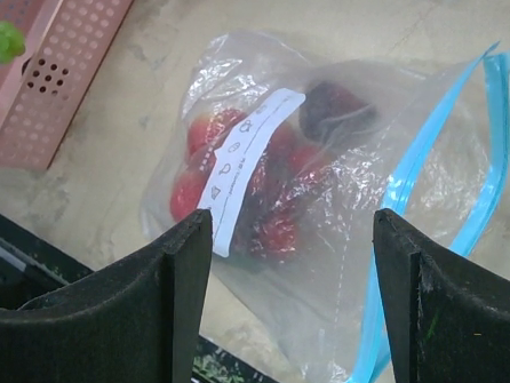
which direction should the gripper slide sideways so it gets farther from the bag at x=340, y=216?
left

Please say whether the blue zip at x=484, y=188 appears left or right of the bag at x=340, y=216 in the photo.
right

